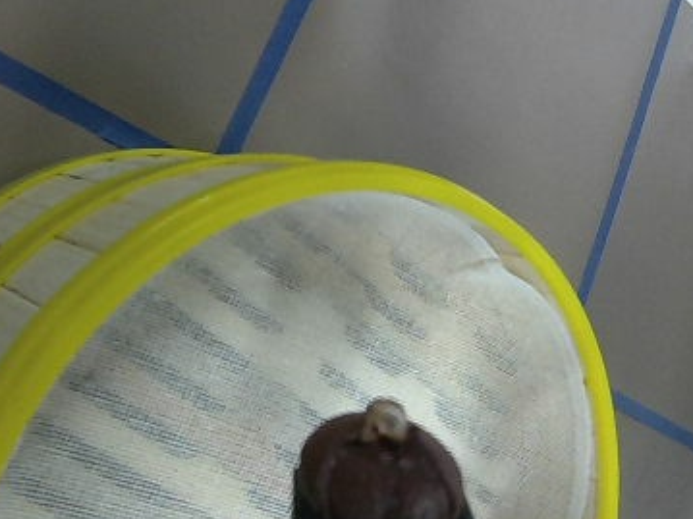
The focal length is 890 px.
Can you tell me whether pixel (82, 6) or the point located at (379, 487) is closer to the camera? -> The point located at (379, 487)
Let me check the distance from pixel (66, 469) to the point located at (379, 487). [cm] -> 12.6 cm
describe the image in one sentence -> A dark brown rounded object with a pale tip is in front of a round, yellow-rimmed container with a whitish fabric lining, on a grey floor marked with blue lines.
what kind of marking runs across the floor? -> straight blue lines
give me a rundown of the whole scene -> A round container with yellow bands and a pale fabric lining takes up much of the view, with its open end facing the camera. A dark brown rounded thing with a small light tip pokes up at the bottom edge. Behind it is a plain grey-brown surface crossed by blue lines.
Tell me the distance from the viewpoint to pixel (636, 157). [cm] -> 52.3 cm
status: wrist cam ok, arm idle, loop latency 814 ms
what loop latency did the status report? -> 814 ms
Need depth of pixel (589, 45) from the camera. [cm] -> 48.4 cm
